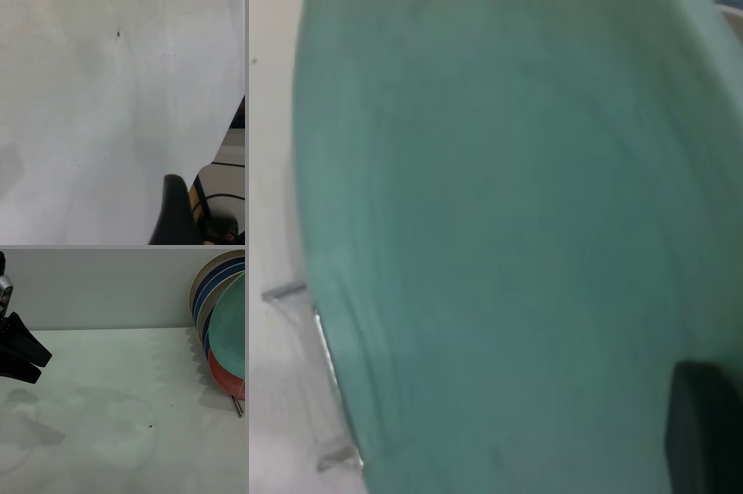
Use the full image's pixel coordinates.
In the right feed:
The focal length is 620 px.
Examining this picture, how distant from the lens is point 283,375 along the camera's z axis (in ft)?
1.010

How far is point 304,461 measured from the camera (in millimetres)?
306

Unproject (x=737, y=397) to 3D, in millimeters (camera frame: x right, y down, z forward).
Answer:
(41, 26, 109)

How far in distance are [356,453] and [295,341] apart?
6.4 cm

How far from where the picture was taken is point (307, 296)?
318 millimetres

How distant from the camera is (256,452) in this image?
11.72 inches

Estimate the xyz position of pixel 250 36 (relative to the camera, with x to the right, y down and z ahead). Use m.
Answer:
(-0.128, -0.110, 0.328)

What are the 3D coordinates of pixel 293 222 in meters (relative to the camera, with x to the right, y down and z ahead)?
(-0.104, -0.012, 0.322)

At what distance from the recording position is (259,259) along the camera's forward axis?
12.29 inches

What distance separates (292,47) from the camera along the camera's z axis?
13.25 inches

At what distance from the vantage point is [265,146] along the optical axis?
0.322 metres

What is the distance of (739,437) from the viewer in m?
0.096

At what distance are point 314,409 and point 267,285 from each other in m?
0.066

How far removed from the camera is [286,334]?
12.27 inches

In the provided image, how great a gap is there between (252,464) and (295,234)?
113 mm

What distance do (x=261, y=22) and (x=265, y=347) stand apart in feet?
0.556
